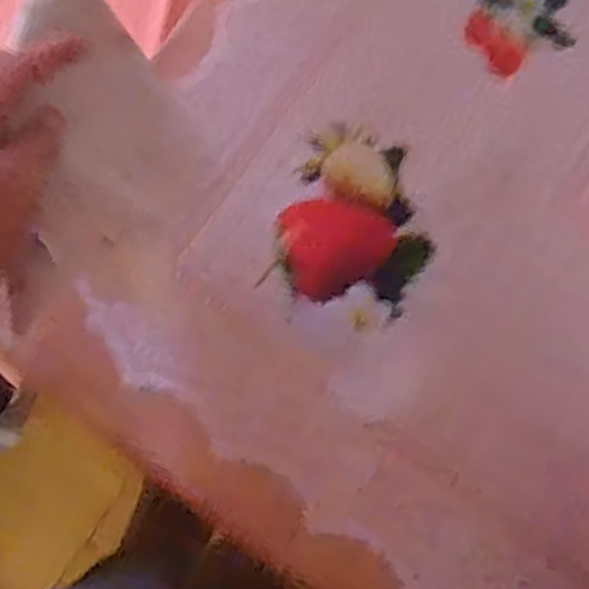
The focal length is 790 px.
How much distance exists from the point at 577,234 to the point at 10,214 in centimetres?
35.1

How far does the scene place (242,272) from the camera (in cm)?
49.8

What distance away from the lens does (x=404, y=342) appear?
0.50m

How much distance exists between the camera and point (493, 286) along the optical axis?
513mm

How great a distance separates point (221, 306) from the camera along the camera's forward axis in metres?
0.49

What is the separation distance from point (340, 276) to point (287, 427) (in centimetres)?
9.8

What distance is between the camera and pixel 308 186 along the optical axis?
1.650 ft

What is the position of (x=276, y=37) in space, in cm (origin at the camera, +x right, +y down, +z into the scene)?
(-1.2, -17.0, 51.1)

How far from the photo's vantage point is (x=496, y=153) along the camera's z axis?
523mm

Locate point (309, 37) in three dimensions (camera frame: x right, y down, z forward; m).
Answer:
(0.010, -0.171, 0.516)

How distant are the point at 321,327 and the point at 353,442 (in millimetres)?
70

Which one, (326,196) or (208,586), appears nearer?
(208,586)

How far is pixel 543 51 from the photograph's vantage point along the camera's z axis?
0.54 meters

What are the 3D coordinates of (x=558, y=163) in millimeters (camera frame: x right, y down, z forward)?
(170, -87, 529)

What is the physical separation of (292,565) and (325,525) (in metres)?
0.03

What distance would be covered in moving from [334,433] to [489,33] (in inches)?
11.10

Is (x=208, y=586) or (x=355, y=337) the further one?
(x=355, y=337)

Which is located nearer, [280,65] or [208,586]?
[208,586]

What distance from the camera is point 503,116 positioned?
527 mm

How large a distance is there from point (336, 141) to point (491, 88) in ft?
0.37

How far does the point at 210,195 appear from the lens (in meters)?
0.49
